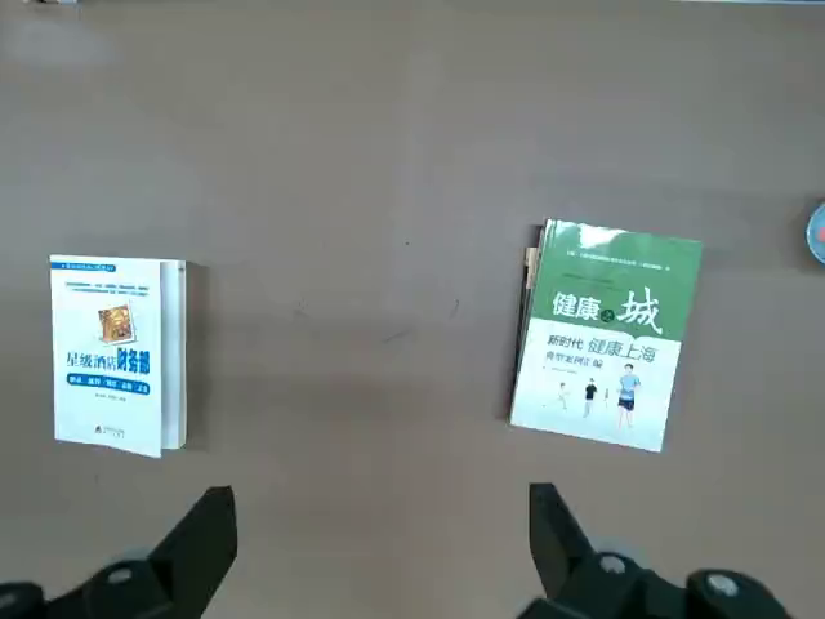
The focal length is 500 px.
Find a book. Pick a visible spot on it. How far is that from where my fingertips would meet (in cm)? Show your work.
Where the fingertips would meet: at (386, 486), depth ≈ 15.6 cm
Book: at (611, 297), depth ≈ 56.6 cm
Forward = object depth - fingertip depth = 56.6 - 15.6 = 41.0 cm
Right of the fingertips ≈ 23.3 cm
Down from the fingertips ≈ -7.1 cm
Distance = √(forward² + right² + down²) = √(41.0² + 23.3² + (-7.1)²) = 47.7 cm
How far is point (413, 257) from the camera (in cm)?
61.1
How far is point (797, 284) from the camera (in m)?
0.585
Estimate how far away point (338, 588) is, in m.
0.655
